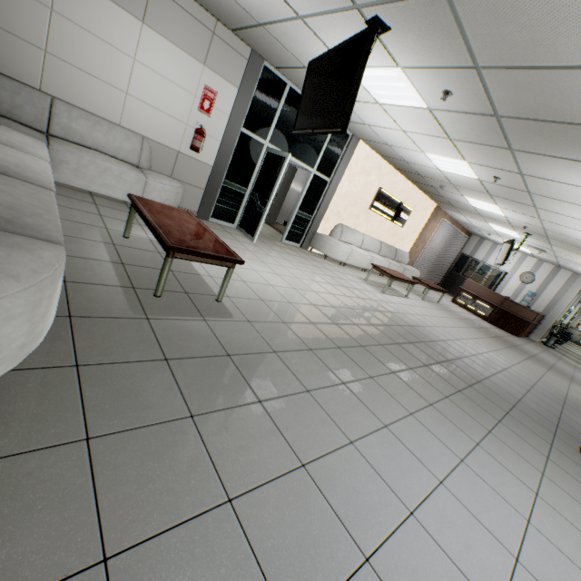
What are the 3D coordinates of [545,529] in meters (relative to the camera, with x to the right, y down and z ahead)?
(1.83, 1.72, 2.09)

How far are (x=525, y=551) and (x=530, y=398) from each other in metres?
3.98

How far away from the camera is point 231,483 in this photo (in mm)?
1419

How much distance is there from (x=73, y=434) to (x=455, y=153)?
693 centimetres

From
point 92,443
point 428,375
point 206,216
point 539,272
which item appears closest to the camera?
point 92,443

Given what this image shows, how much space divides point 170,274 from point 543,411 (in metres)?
5.79

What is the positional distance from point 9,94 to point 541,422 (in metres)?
8.41

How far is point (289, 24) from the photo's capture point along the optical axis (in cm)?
397

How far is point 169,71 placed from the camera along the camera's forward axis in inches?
190

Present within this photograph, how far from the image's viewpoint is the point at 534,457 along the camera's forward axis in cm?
301

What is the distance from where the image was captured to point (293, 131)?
401 cm

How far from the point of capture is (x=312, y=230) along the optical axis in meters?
8.48

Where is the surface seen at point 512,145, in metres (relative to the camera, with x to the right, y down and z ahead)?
(3.32, -2.17, 4.35)

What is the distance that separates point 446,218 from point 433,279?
354 cm

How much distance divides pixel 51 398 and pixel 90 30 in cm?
523

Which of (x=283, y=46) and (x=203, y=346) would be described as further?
(x=283, y=46)

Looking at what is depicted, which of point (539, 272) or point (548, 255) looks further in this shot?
point (539, 272)

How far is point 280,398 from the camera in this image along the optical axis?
214cm

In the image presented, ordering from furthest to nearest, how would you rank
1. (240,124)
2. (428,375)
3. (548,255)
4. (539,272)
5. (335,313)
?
(539,272) > (548,255) > (240,124) > (335,313) > (428,375)

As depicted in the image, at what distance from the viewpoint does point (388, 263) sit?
10195 mm

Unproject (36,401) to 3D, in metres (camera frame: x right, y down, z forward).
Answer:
(-1.20, 0.53, 1.37)

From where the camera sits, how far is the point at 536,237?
937cm

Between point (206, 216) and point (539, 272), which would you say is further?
point (539, 272)
